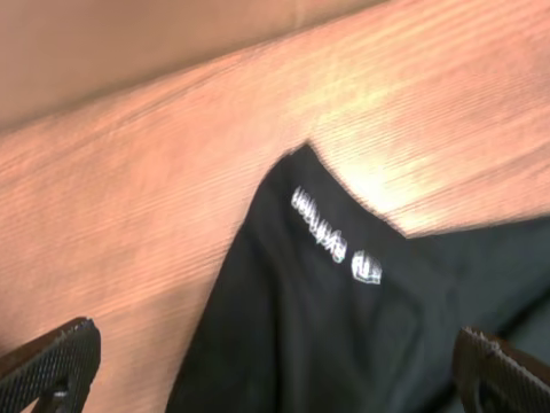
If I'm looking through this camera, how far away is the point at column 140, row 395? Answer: It's about 25.1cm away.
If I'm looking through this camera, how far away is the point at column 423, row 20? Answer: It's about 30.3cm away.
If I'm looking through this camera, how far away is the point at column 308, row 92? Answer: It's about 29.4cm away.
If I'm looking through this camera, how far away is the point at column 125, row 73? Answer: It's about 28.6cm away.
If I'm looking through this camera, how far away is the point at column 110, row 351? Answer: It's about 25.8cm away.
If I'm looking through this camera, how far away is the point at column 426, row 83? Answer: It's about 29.1cm away.
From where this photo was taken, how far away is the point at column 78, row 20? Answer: 22.7cm or so.
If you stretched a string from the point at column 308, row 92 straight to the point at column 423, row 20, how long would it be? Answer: ~11.5cm
